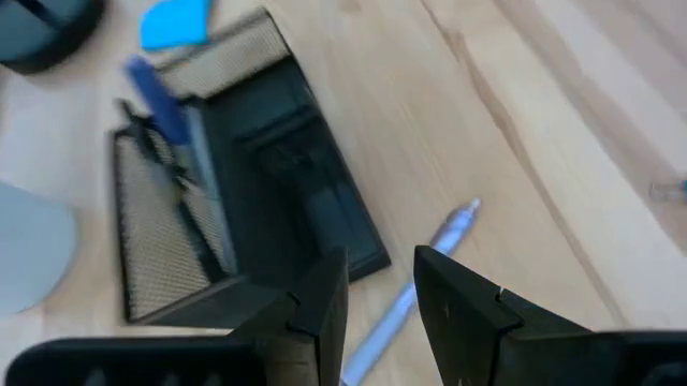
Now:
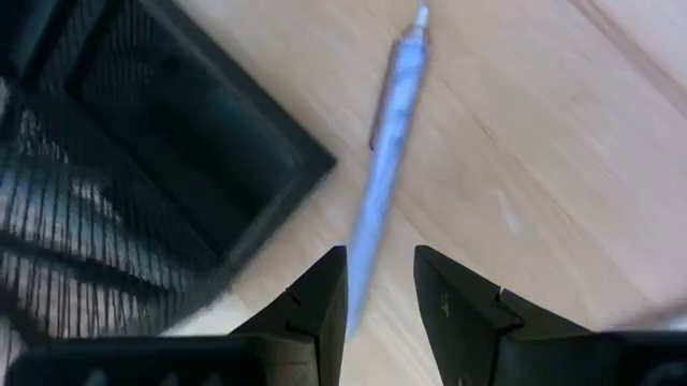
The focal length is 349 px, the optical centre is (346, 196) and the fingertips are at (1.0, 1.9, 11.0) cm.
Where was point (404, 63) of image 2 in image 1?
[456, 224]
